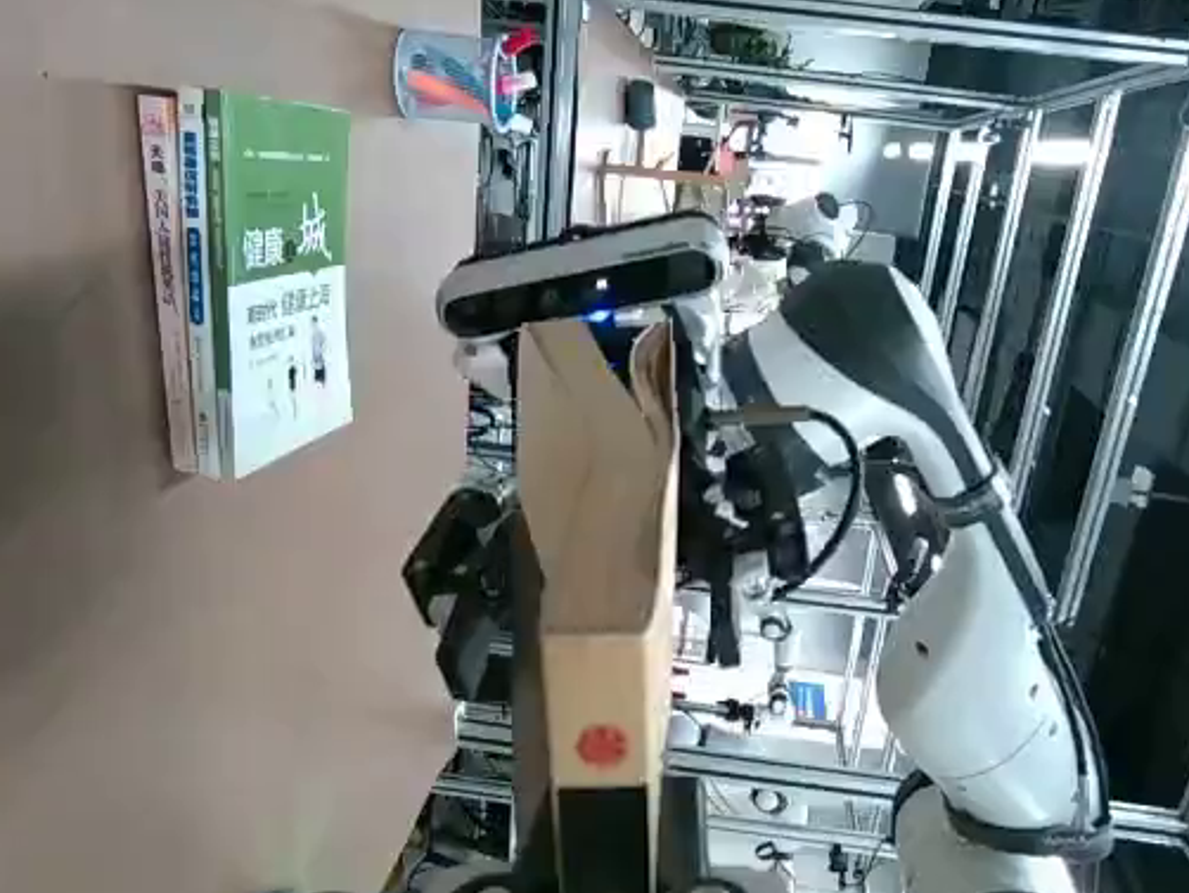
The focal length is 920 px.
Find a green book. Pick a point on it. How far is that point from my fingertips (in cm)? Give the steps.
Where the fingertips would meet: pixel (628, 823), depth ≈ 15.6 cm
Green book: pixel (275, 150), depth ≈ 58.6 cm
Forward = object depth - fingertip depth = 58.6 - 15.6 = 43.0 cm
Right of the fingertips ≈ -24.9 cm
Down from the fingertips ≈ -29.1 cm
Total distance = √(forward² + right² + down²) = √(43.0² + (-24.9)² + (-29.1)²) = 57.6 cm
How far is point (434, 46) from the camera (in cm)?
89.0
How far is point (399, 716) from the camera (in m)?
1.14
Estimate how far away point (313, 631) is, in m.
0.85
